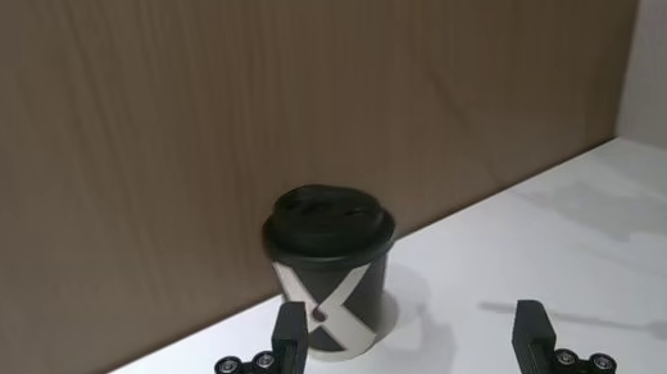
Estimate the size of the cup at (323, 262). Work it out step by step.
True size ≈ 11.6 cm
Endpoints: (310, 348), (335, 186)
Apparent size = sqrt((335 - 310)^2 + (348 - 186)^2) = 164 px
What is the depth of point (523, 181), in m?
0.588
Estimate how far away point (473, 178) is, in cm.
53.0
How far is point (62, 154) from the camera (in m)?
0.288
